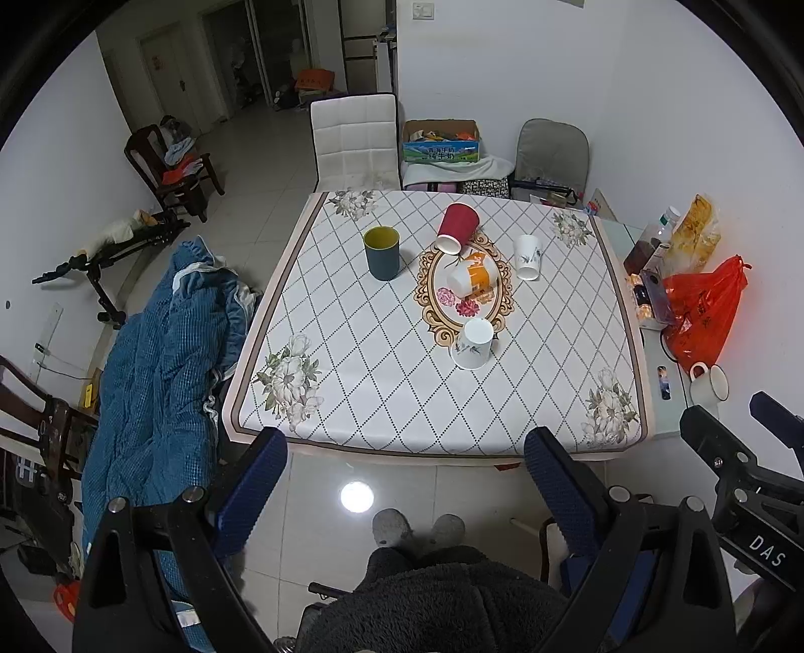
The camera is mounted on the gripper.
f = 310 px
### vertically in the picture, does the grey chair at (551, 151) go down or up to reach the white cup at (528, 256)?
down

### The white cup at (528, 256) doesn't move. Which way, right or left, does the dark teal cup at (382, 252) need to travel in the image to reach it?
right

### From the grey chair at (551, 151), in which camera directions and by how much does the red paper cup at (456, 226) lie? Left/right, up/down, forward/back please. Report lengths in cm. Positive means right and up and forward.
[-61.4, -68.1, -52.5]

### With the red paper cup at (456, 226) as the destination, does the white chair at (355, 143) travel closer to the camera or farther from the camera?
closer

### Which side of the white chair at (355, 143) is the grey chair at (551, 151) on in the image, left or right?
right

